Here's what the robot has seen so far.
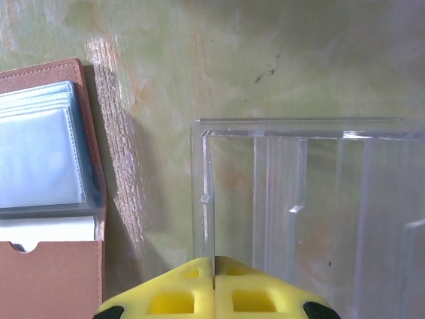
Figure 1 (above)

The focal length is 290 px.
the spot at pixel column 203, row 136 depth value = 148 mm
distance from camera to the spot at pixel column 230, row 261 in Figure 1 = 86 mm
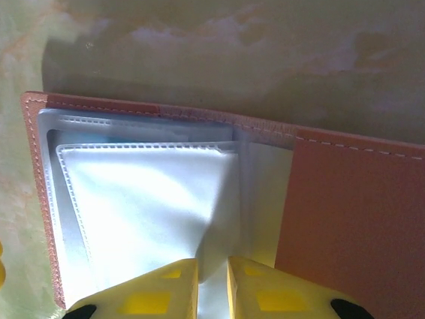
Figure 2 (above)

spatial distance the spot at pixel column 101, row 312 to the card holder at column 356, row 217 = 63 mm
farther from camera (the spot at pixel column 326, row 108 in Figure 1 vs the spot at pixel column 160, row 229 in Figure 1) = the spot at pixel column 160, row 229 in Figure 1
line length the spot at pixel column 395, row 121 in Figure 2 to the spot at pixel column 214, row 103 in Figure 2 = 47 mm
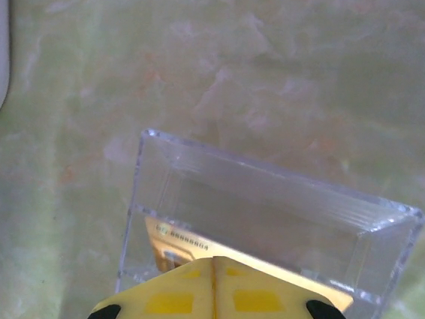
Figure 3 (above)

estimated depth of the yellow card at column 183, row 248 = 129 mm
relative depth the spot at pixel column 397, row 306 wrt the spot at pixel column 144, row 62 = -41 mm
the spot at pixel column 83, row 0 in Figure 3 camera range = 202 mm
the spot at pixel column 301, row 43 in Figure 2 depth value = 73 mm
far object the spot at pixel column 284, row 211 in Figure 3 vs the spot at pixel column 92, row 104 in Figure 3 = the spot at pixel column 92, row 104 in Figure 3
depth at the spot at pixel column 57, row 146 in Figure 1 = 153 mm
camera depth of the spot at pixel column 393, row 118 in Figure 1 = 127 mm
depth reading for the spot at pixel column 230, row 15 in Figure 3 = 173 mm
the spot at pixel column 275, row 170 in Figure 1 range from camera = 142 mm
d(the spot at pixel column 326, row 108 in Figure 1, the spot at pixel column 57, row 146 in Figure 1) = 136 mm
